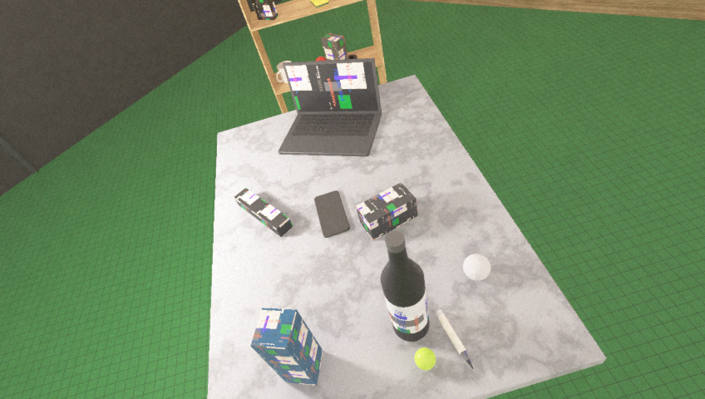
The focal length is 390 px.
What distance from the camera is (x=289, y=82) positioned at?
131.4 cm

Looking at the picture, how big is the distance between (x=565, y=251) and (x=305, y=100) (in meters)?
1.309

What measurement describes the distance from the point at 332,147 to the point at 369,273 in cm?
47.0

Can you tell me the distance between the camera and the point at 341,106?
4.349 feet

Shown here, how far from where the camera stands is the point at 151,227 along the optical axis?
93.30 inches

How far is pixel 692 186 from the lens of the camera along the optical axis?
1.841 meters

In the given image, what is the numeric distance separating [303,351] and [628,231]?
1689 millimetres

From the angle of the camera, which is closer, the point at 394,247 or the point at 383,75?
the point at 394,247

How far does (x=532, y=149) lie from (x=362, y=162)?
55.95 inches

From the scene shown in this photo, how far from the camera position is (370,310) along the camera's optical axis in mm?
855

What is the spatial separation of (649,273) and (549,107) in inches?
46.11

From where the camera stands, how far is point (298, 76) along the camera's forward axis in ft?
4.227

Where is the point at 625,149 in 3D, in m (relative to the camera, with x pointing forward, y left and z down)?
(2.068, -1.436, -0.264)

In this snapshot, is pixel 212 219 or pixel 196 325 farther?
pixel 212 219

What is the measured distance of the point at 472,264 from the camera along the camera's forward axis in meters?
0.821

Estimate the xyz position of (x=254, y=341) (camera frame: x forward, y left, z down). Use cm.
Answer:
(65.2, 16.2, 23.5)

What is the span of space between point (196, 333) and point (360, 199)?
4.030 feet

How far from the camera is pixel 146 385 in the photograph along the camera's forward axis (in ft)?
5.600

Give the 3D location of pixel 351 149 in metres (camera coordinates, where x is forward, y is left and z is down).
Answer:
(1.209, 0.004, -0.155)

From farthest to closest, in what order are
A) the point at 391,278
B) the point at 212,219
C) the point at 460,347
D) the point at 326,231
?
the point at 212,219 > the point at 326,231 > the point at 460,347 > the point at 391,278

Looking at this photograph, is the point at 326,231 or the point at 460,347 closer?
the point at 460,347

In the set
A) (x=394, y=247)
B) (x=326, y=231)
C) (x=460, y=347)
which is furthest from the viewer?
(x=326, y=231)

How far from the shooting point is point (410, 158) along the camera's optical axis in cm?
114.9
